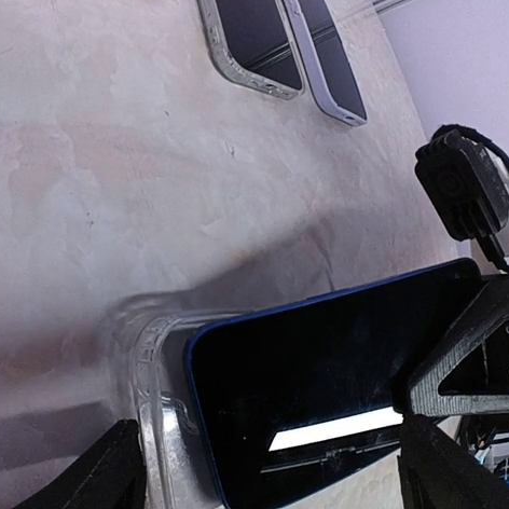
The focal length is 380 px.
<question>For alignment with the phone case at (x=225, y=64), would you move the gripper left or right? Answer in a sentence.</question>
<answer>To reach the phone case at (x=225, y=64), the hand has to go left.</answer>
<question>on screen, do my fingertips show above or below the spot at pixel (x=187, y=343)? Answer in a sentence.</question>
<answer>The fingertips appear below the spot at pixel (x=187, y=343) in the 2D image.</answer>
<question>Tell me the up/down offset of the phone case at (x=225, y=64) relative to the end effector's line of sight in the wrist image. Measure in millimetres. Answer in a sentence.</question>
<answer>In the gripper's frame, the phone case at (x=225, y=64) sits relative to its pointing line, up or down, at 94 millimeters up.</answer>
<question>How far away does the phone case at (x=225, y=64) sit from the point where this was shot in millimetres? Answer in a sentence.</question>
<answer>The phone case at (x=225, y=64) lies at roughly 167 millimeters from the camera.</answer>
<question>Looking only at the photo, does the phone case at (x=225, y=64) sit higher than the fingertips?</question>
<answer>Yes.</answer>
